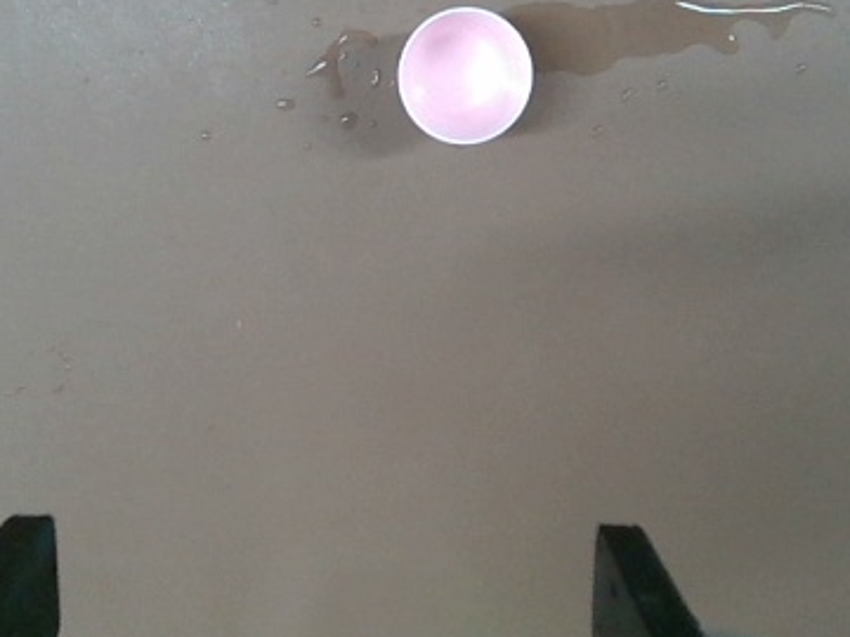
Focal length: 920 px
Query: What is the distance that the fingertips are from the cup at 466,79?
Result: Distance is 426 mm.
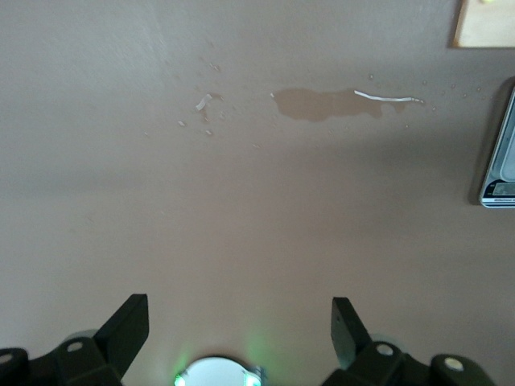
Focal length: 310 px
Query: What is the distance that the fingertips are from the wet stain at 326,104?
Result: Distance is 371 mm.
